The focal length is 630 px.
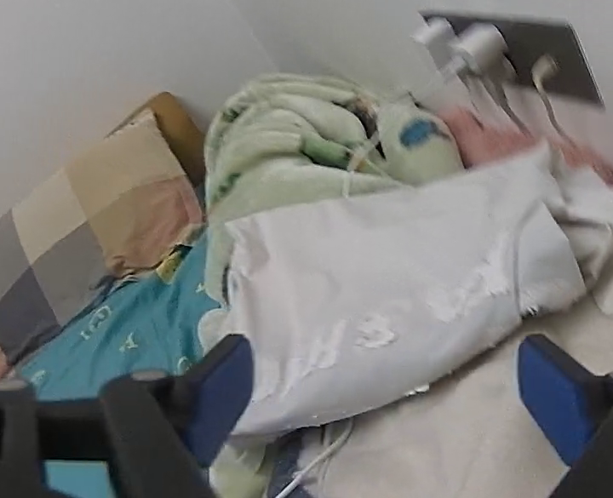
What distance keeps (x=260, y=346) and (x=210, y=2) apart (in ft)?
4.272

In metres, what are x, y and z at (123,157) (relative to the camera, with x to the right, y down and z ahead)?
(-0.421, -0.203, 1.399)

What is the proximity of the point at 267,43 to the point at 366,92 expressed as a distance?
60.0cm

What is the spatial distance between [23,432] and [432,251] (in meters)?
0.334

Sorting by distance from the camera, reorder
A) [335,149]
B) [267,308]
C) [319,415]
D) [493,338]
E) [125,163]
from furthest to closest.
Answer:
[125,163] → [335,149] → [267,308] → [319,415] → [493,338]

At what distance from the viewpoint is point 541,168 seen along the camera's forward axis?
38.4 cm

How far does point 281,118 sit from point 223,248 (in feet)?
0.614

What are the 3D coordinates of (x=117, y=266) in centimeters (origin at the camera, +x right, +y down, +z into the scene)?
(-39.7, 3.9, 128.5)

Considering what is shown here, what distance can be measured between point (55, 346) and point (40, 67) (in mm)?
702

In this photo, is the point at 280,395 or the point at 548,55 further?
the point at 548,55

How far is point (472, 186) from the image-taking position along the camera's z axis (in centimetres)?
43.6

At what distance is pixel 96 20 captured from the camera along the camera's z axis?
1.462 metres

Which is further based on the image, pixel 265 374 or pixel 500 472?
pixel 265 374

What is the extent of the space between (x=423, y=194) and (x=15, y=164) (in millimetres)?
1351

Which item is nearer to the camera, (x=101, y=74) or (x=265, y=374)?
(x=265, y=374)

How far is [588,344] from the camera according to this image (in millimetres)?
298

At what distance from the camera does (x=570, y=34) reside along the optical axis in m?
0.465

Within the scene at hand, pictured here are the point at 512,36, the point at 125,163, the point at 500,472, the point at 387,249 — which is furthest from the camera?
the point at 125,163

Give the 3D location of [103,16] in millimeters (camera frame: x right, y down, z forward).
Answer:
(-525, -570, 1462)

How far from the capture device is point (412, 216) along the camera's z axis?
44.8cm

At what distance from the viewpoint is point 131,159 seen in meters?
1.393

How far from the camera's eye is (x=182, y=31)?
153.4 centimetres

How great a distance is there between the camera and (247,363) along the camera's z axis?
0.131m
